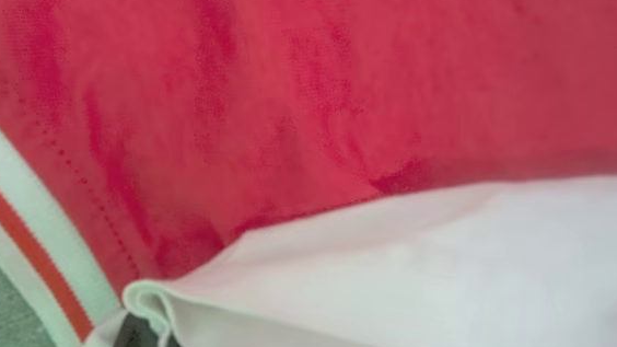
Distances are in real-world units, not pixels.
How far is point (563, 188) located from point (542, 229)? -> 0.9 centimeters
From the camera, how far is point (371, 158)? -> 11.3 centimeters
dist point (329, 123) to point (221, 234)? -> 3.1 centimeters
Give me the depth of point (329, 123). -> 11.1 centimeters
